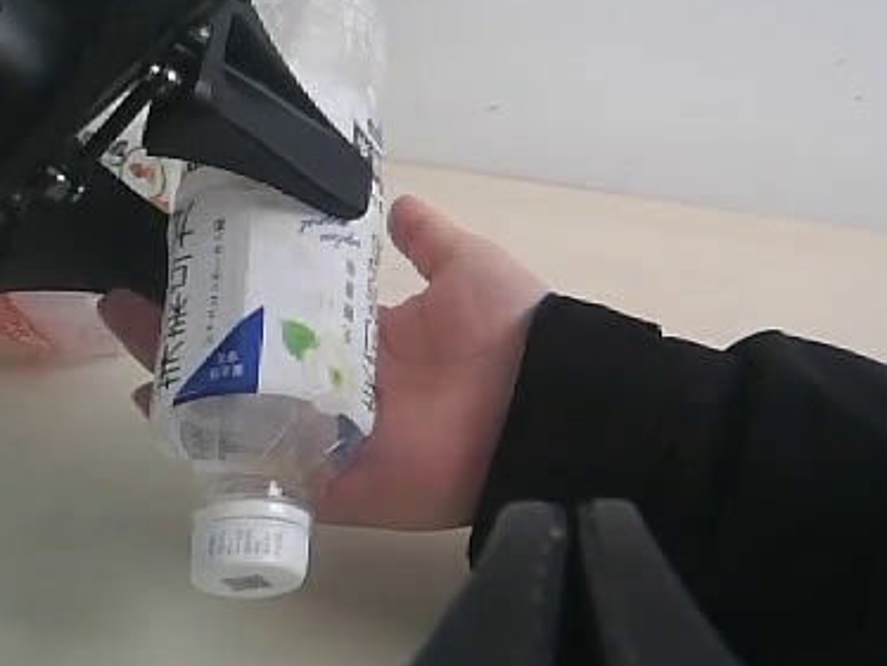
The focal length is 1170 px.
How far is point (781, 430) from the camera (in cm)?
30.9
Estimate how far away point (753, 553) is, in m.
0.30
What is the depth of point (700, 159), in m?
0.70
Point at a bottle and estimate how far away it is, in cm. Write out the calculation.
Position in the image: (264, 401)
Edges: (169, 272), (375, 280)
Size in pixels = √((375 - 169)² + (280 - 272)²) = 206 px
Physical size ≈ 5.2 cm
Depth = focal length × physical size / size in pixels = 1170 × 5.2 / 206 = 29.5 cm
